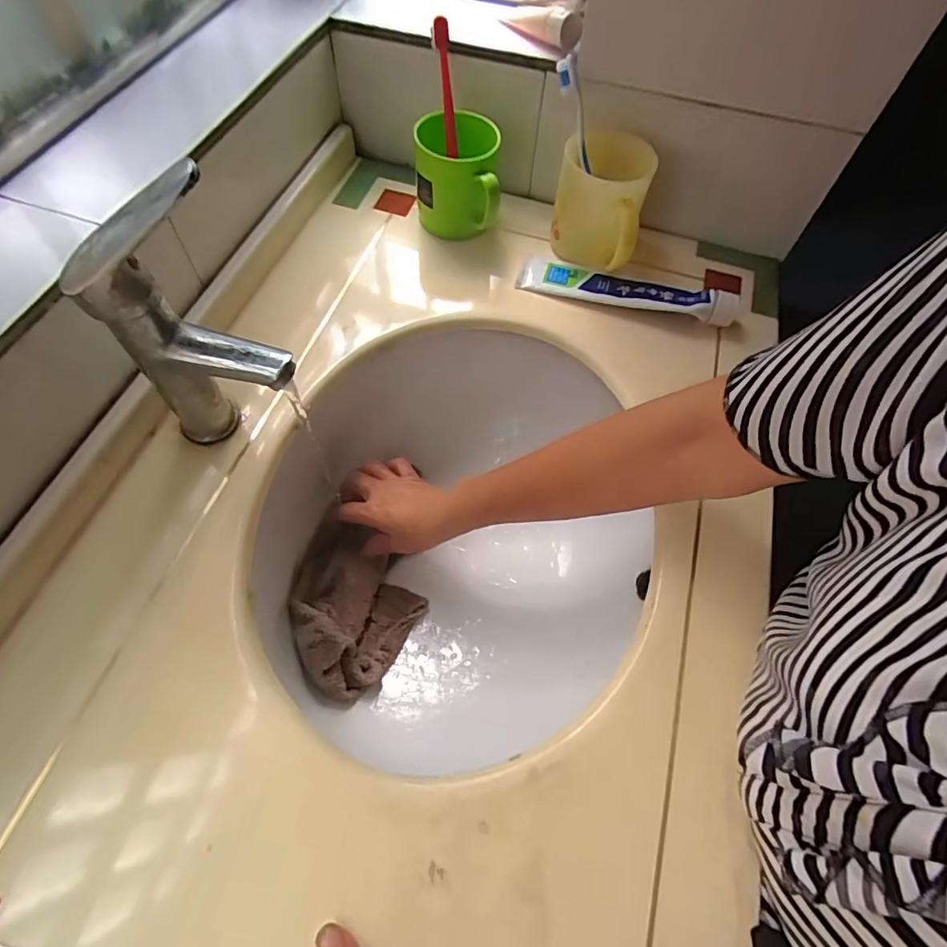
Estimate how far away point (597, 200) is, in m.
0.49
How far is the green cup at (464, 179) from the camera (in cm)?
54.6
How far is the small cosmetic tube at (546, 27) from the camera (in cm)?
50.7
